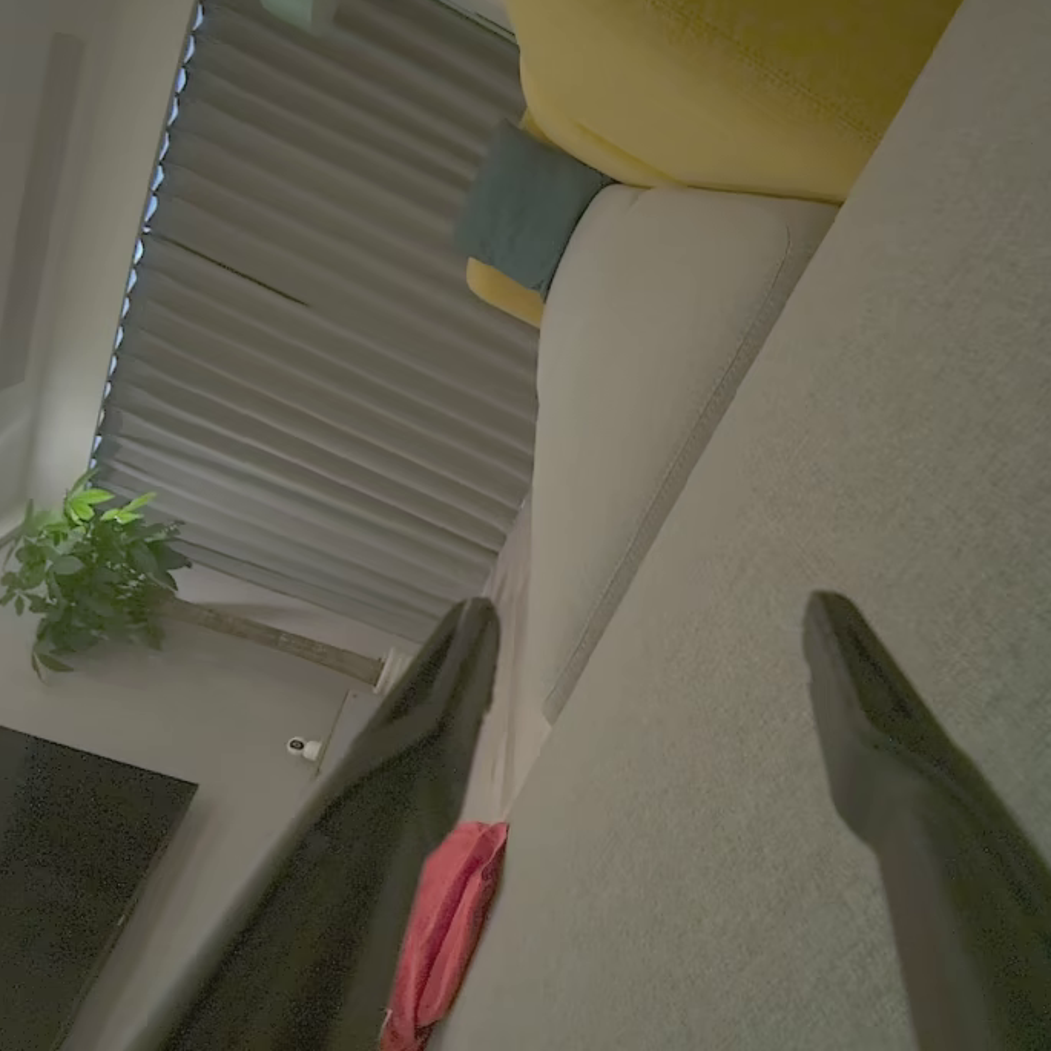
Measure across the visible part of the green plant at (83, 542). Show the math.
Actual size ≈ 65.9 cm
Opposite edges: (70, 490), (109, 637)
Size in pixels = √((109 − 70)² + (637 − 490)²) = 152 px
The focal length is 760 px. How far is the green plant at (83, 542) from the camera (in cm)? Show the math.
Distance = focal length × actual size ÷ size in pixels = 760 × 65.9 ÷ 152 = 329.5 cm
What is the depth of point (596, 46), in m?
0.591
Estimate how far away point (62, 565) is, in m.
3.057
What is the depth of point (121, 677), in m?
3.199
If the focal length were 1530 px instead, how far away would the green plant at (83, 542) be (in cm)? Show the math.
Distance = focal length × actual size ÷ size in pixels = 1530 × 65.9 ÷ 152 = 663.3 cm
